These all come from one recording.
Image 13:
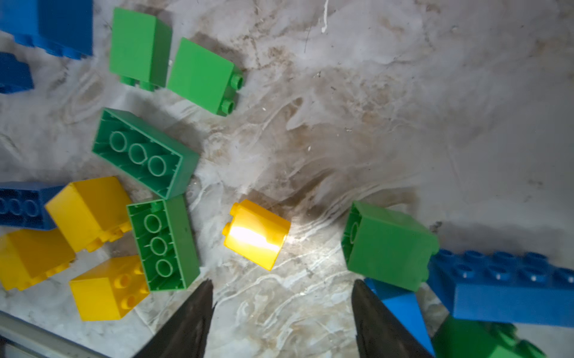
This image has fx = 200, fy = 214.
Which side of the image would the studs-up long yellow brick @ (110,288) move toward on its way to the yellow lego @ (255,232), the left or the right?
right
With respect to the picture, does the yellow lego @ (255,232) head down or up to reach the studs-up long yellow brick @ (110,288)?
down
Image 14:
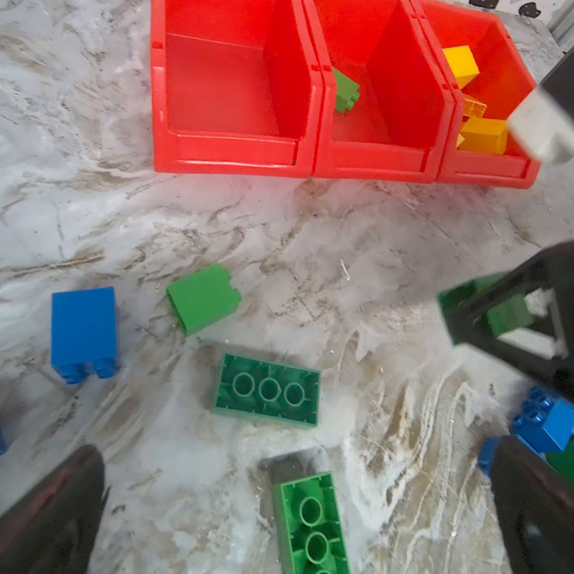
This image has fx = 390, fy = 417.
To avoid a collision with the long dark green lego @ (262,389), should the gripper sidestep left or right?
right
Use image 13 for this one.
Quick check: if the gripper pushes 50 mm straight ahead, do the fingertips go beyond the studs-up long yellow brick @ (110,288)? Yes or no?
yes
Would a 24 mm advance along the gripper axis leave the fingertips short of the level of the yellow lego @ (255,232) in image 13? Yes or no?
yes
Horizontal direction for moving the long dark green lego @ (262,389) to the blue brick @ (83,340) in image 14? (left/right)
left
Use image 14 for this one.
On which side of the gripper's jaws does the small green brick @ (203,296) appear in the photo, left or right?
left
